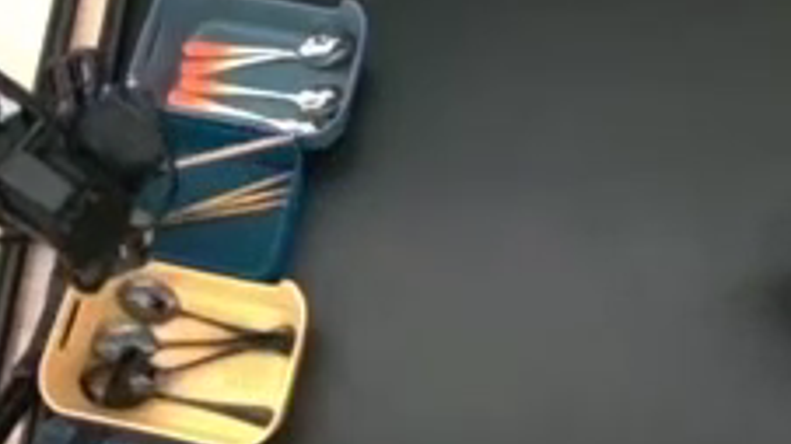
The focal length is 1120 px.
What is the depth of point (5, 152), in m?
0.728
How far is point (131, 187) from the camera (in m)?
0.873
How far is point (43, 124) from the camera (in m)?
0.744
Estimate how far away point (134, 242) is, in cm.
84.1
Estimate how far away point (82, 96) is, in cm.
88.0
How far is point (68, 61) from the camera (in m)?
0.875
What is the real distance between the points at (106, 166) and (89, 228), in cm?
8.7
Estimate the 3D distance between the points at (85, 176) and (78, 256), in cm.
5.4
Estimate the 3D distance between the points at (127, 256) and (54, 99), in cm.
14.2
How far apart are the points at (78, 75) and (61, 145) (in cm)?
8.2
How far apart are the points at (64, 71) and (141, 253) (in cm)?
15.8
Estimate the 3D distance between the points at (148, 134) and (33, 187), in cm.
11.3
